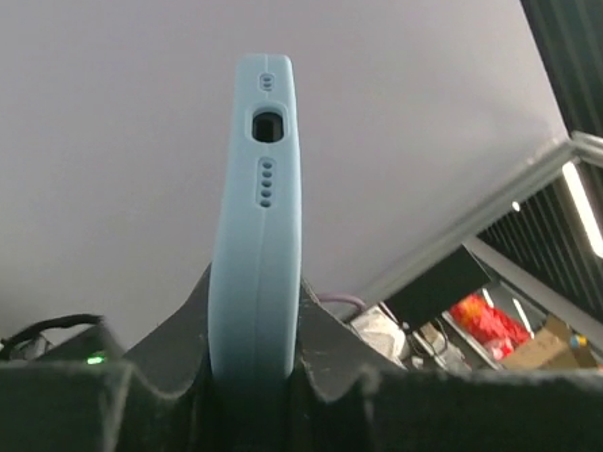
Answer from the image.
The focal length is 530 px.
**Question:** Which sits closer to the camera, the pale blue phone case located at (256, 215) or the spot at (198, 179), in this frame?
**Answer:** The pale blue phone case located at (256, 215).

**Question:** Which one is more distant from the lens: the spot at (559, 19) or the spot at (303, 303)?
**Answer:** The spot at (559, 19).

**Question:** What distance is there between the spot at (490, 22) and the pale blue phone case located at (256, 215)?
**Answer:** 88.2 cm.

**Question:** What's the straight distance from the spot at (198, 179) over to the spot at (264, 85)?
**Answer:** 70.1 cm.

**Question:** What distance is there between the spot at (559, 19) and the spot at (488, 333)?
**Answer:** 271.8 cm.

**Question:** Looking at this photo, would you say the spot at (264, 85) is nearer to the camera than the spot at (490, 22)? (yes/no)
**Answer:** Yes.

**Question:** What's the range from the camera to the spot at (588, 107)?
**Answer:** 284.5 cm.

